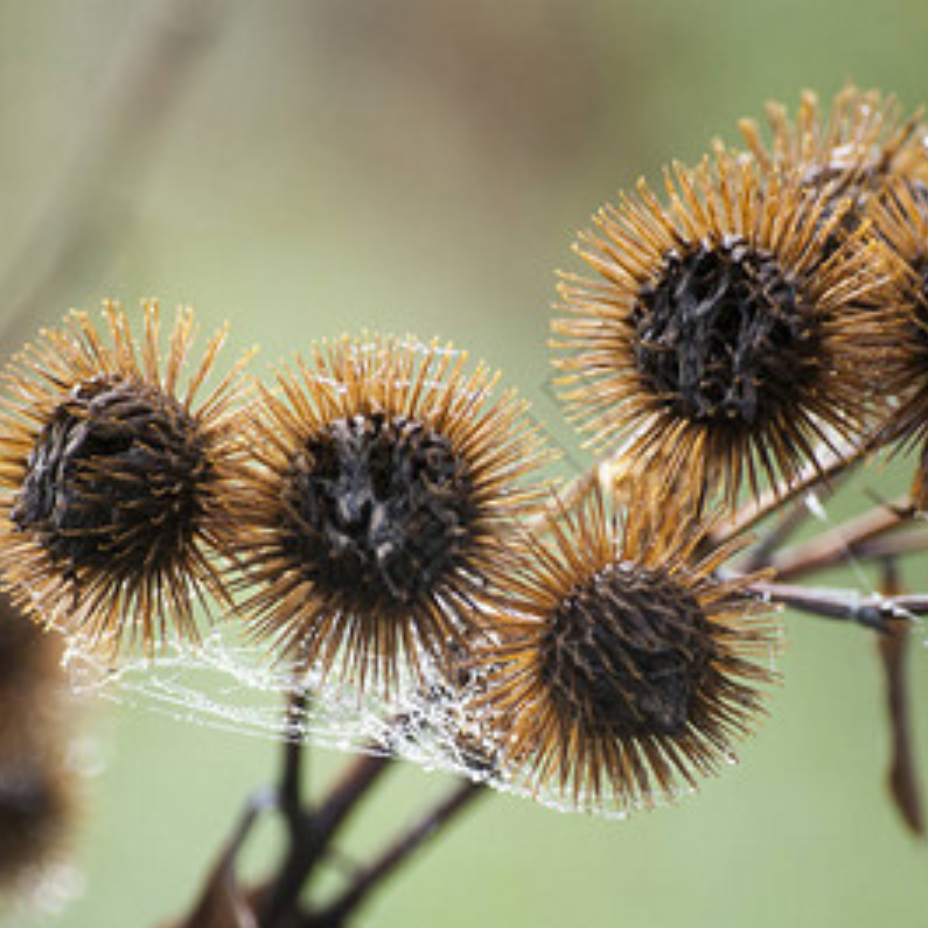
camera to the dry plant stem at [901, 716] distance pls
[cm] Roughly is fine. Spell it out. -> twenty-one centimetres
